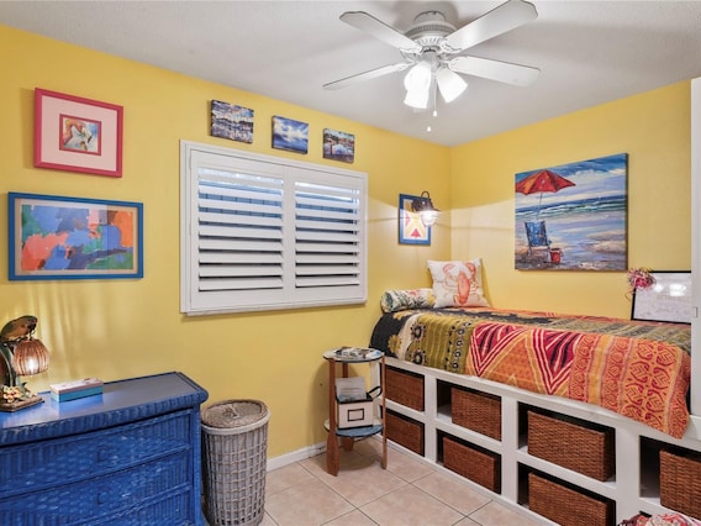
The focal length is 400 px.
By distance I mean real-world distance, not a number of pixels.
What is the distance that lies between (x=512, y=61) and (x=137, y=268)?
7.78 ft

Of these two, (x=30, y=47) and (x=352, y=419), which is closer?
(x=30, y=47)

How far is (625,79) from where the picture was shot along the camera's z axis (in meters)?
2.41

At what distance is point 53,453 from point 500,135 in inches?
142

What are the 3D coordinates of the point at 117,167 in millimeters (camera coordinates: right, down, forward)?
(-1253, -515, 2145)

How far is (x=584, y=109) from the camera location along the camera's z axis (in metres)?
2.87

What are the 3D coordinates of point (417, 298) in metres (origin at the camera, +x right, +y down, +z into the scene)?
(0.55, 0.29, 3.27)

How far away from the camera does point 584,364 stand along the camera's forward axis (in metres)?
1.97

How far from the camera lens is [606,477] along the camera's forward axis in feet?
6.34

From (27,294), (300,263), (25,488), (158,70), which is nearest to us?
(25,488)

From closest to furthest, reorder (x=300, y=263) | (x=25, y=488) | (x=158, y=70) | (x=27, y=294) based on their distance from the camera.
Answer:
1. (x=25, y=488)
2. (x=27, y=294)
3. (x=158, y=70)
4. (x=300, y=263)

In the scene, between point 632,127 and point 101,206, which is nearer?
point 101,206

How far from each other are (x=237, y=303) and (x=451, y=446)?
166 centimetres

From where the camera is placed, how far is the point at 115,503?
5.67ft

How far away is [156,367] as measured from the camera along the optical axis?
227cm

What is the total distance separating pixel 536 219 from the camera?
125 inches

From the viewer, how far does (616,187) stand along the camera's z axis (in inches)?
107

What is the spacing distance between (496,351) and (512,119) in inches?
72.1

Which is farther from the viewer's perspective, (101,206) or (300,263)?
(300,263)

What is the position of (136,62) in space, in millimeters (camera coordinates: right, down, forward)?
(-1190, -1114, 2213)

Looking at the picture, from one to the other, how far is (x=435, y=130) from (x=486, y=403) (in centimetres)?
217

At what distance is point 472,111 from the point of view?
292 cm

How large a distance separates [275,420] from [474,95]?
2.56 m
